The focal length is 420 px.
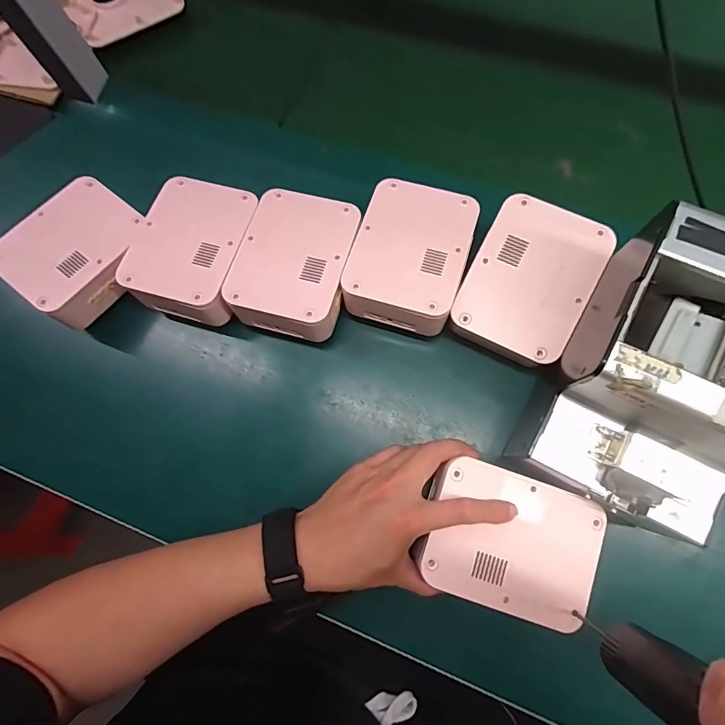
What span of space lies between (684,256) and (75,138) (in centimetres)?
64.7

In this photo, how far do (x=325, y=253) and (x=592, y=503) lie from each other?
300mm

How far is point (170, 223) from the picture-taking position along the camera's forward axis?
403 mm

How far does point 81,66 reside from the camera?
48.6 cm

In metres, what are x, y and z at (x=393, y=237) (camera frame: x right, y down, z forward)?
(0.028, -0.111, 0.379)

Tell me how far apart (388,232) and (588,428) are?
0.23m

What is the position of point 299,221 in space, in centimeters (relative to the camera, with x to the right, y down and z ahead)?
(-5.8, -13.0, 39.4)

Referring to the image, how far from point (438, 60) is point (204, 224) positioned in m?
0.34

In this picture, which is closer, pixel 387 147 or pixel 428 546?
pixel 428 546

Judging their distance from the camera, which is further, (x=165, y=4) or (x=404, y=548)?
(x=165, y=4)

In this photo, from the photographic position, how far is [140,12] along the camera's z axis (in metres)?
0.52

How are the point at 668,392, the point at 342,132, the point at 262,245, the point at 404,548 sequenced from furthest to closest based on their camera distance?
the point at 342,132
the point at 262,245
the point at 404,548
the point at 668,392

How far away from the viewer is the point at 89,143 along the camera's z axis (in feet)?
1.75

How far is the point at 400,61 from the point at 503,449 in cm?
43.5

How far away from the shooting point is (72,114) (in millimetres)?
512

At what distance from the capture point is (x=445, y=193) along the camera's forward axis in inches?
15.50

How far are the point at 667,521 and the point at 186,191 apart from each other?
0.48 meters

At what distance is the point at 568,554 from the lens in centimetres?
31.5

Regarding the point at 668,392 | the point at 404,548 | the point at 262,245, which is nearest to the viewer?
the point at 668,392

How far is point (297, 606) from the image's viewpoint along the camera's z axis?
318mm

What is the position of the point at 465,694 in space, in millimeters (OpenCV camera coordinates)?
(101, 323, 407)

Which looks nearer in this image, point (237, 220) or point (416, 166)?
point (237, 220)

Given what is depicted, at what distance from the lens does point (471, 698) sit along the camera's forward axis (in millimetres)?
405
